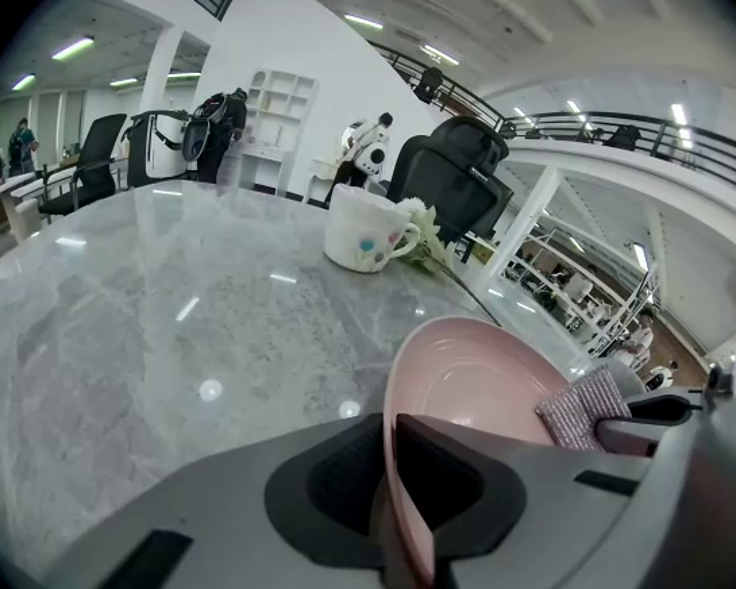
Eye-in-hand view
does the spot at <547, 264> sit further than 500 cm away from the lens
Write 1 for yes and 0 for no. 0
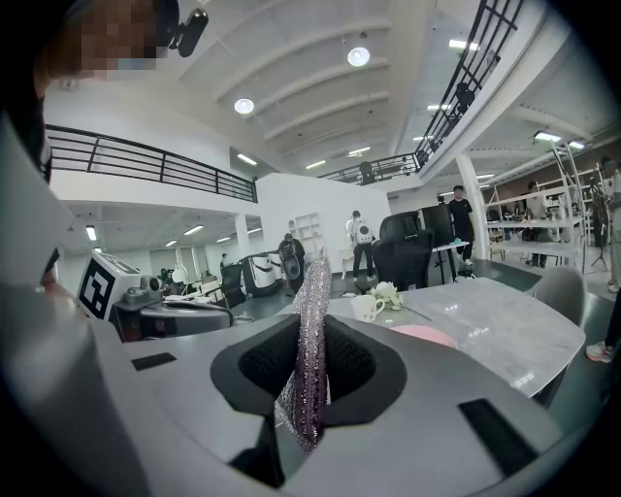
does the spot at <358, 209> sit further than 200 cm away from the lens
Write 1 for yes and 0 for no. 1
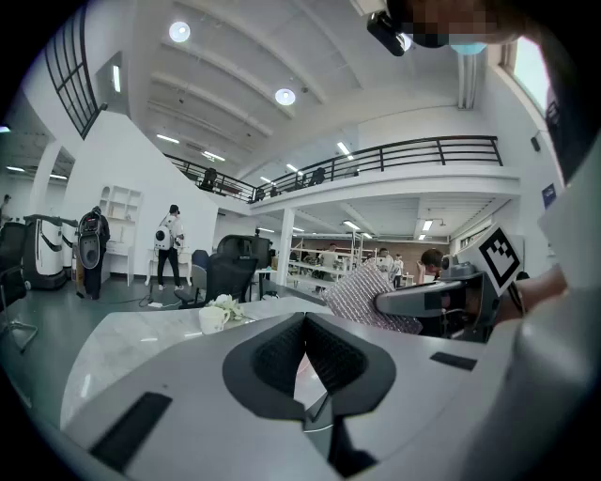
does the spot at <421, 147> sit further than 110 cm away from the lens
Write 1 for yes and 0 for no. 1
